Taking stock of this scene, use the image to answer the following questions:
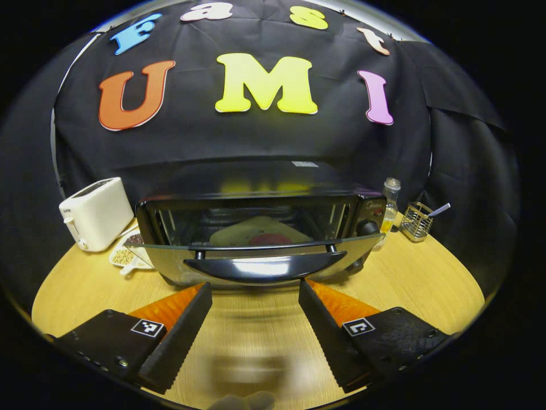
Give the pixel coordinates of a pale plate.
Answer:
[242,230]

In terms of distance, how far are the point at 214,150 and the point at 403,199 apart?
921 mm

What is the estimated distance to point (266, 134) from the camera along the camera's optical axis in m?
0.538

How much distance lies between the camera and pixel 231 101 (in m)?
0.473

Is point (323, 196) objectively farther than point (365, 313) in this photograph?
Yes

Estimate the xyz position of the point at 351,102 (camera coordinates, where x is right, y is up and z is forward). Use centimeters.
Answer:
(31.2, 44.6, 55.1)

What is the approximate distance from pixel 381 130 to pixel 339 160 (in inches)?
10.94

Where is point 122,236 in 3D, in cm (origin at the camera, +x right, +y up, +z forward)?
(-42.1, -9.8, 37.4)

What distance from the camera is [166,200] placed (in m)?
0.179

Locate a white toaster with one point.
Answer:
(94,213)

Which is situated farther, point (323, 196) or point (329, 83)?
point (329, 83)

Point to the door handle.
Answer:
(265,267)

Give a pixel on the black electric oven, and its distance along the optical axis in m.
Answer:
[259, 188], 0.219 m

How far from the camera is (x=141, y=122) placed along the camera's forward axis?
417mm

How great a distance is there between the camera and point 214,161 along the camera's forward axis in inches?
20.92

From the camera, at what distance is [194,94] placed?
0.435 metres

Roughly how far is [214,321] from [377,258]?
362mm

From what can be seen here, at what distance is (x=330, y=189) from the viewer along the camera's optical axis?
226 millimetres

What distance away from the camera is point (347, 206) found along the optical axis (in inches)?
8.77

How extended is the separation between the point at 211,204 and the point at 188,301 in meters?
0.116

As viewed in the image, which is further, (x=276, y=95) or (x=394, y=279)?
(x=276, y=95)
